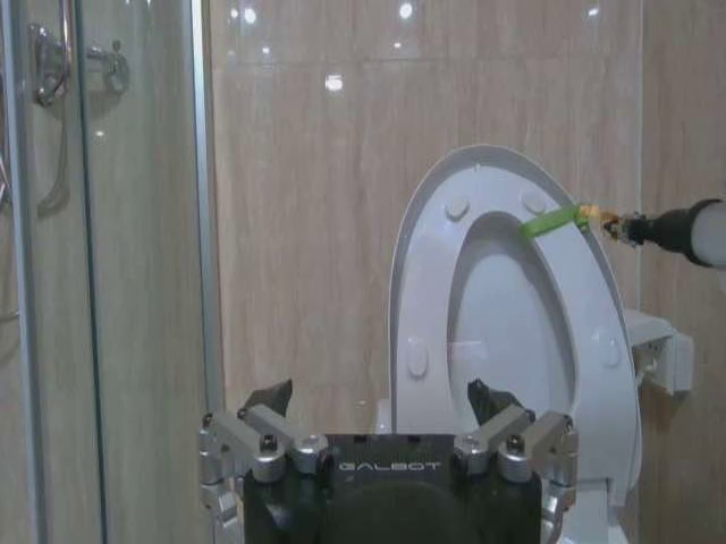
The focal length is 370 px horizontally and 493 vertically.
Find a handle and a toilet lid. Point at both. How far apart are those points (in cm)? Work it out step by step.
Handle: at (47, 93), depth ~ 50.1 cm
Toilet lid: at (515, 312), depth ~ 65.8 cm
Gap in the image plane ~ 73.7 cm
Depth gap = 65.8 - 50.1 = 15.7 cm
Distance = sqrt(gap in the image plane**2 + depth gap**2) = sqrt(73.7**2 + 15.7**2) = 75.4 cm
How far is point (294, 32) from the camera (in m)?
0.946
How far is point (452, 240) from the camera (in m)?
0.642
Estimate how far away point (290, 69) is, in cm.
94.8
